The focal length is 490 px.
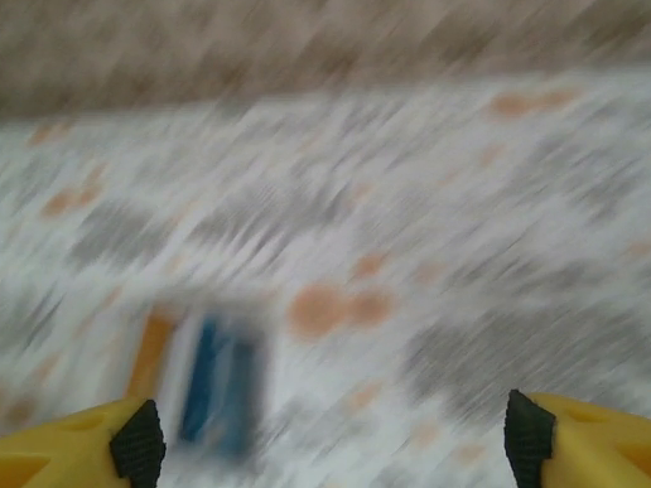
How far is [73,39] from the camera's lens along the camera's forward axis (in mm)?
615

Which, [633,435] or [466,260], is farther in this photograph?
[466,260]

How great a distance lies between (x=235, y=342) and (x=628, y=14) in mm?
456

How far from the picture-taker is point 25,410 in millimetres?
393

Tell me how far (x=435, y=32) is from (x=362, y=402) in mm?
378

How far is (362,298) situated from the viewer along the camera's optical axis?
372 millimetres

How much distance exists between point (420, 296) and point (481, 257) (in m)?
0.055

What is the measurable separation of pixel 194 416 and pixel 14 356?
0.235m

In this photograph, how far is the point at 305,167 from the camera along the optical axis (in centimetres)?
47.8

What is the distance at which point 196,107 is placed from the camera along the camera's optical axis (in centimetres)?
59.9

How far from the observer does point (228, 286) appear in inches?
16.28

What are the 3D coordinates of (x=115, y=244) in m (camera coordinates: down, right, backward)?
(0.000, -0.207, -0.485)

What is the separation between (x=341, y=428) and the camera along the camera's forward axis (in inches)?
12.51

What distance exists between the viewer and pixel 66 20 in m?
0.592

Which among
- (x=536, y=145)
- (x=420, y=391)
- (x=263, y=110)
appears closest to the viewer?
(x=420, y=391)

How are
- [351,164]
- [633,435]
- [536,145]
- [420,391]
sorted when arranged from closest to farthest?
[633,435] → [420,391] → [536,145] → [351,164]

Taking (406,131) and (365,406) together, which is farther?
(406,131)

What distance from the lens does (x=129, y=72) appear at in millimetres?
638

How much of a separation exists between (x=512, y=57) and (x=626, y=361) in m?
0.337

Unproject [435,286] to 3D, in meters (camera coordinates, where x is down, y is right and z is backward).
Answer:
(0.031, 0.081, -0.361)

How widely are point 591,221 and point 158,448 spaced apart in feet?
1.162

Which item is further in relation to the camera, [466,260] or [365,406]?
[466,260]

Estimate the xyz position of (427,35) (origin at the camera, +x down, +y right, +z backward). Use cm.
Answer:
(-21.7, 10.6, -50.6)
